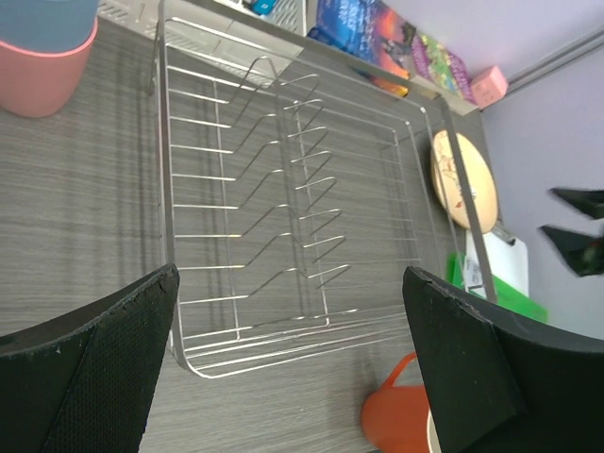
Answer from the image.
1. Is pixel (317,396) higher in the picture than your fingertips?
No.
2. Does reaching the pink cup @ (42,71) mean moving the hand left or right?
I'd say left.
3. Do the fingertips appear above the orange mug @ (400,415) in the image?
Yes.
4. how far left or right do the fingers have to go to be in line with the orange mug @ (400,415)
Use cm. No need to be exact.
It comes to 10 cm to the right.
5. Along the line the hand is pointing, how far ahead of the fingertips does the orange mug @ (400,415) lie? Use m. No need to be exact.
Still 0.01 m.
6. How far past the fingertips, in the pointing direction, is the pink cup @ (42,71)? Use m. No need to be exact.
Something like 0.16 m.
